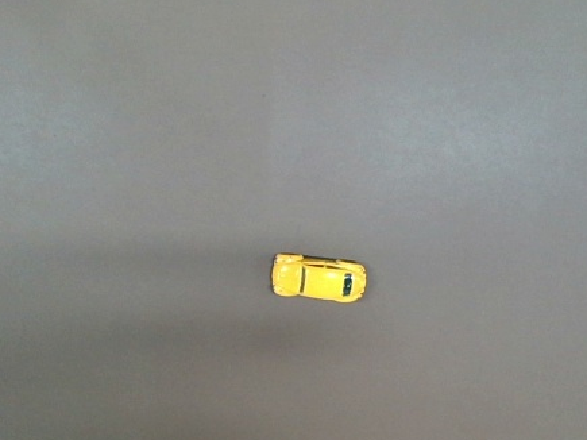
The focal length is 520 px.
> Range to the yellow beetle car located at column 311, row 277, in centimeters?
Approx. 56.9 cm.
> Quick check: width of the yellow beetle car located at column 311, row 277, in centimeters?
Approx. 4.5 cm.
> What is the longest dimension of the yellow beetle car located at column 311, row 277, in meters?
Approx. 0.105 m.
